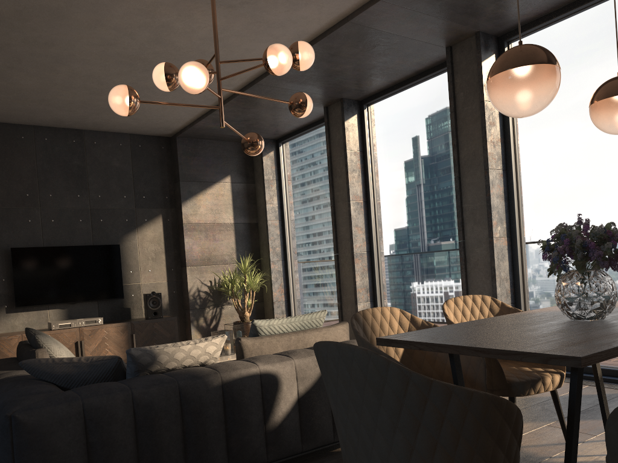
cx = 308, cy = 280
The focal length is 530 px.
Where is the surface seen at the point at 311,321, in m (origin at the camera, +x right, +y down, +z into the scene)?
(0.02, 0.25, 3.24)

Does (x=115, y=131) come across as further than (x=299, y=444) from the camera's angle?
Yes

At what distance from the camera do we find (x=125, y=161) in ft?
23.5

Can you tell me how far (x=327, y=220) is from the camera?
7.11 metres

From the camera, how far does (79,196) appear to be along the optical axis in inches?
269

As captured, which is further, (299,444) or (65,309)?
(65,309)

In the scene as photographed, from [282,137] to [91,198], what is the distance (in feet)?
9.10

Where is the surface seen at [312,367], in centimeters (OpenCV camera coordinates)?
(2, 46, 284)

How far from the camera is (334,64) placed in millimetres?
5156

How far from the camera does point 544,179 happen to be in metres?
4.56

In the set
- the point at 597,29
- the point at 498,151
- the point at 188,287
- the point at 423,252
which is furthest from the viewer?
the point at 188,287

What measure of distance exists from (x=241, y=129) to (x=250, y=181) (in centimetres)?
98

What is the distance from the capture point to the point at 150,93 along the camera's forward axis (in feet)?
18.8

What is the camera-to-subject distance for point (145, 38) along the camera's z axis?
444cm

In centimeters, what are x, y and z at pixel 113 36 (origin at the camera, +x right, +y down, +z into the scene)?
(-159, -199, 435)

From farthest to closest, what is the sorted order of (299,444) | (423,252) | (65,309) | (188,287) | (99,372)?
1. (188,287)
2. (65,309)
3. (423,252)
4. (299,444)
5. (99,372)

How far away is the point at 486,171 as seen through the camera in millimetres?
4687

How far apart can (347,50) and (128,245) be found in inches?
156

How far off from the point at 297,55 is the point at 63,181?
4.39m

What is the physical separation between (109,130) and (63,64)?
7.25 feet

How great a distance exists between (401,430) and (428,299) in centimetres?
452

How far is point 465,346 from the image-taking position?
164cm

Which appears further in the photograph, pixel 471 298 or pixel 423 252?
pixel 423 252
